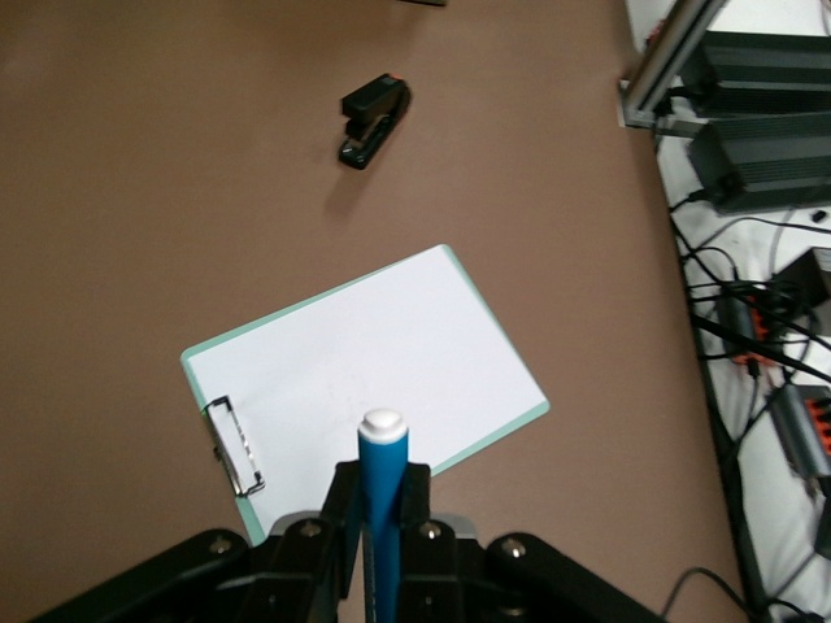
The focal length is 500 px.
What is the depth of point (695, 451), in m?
0.513
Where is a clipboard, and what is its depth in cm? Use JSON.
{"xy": [408, 340], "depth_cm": 52.8}
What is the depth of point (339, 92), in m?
0.671
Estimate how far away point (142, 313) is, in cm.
50.9
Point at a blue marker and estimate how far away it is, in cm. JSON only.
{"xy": [382, 431], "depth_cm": 14.3}
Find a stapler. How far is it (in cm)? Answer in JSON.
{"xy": [377, 107], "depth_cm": 57.5}
